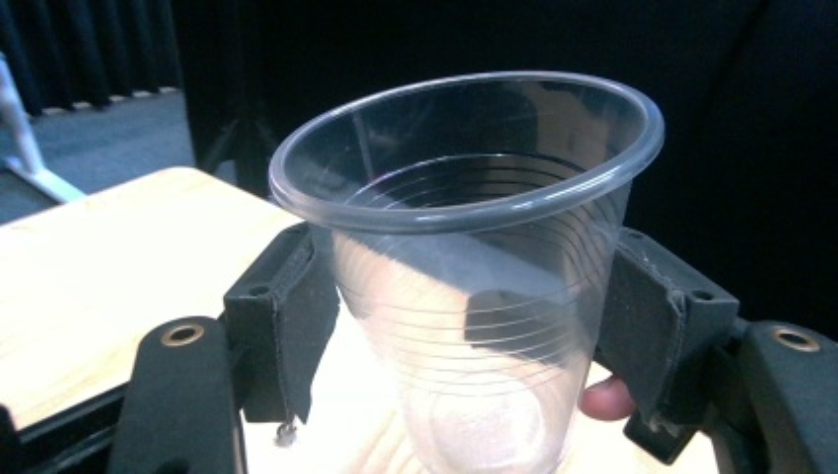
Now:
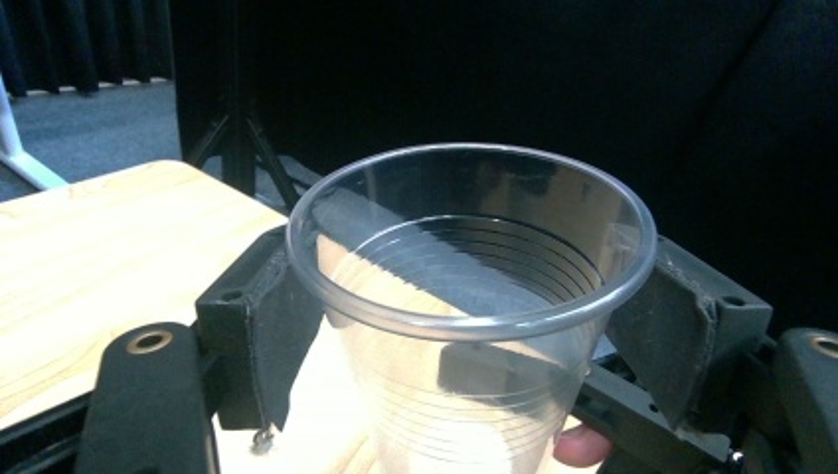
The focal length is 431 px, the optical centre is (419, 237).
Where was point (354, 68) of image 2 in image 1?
[358, 63]
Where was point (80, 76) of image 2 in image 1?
[92, 91]
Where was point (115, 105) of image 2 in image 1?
[128, 118]
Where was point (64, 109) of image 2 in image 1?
[79, 125]
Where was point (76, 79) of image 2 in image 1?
[89, 95]
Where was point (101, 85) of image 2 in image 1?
[114, 99]
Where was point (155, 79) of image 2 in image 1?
[164, 89]
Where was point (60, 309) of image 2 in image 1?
[84, 317]
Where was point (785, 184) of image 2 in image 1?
[809, 151]
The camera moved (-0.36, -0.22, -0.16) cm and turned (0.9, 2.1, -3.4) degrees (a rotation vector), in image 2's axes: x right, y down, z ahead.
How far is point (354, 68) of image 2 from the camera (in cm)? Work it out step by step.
Same point in image 1: (358, 63)
Lens distortion: small
With the camera's turn undone = (358, 63) rotated by (-0.9, -2.1, 3.4) degrees = (352, 66)
Parallax in x = 352 - 354 = -2 px, too small to triangulate
Depth ≈ 119.4 cm
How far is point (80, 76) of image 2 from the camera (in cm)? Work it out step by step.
Same point in image 1: (92, 91)
Lens distortion: small
With the camera's turn undone = (92, 91) rotated by (-0.9, -2.1, 3.4) degrees = (78, 74)
Parallax in x = 78 - 80 = -2 px, too small to triangulate
Depth ≈ 180.5 cm
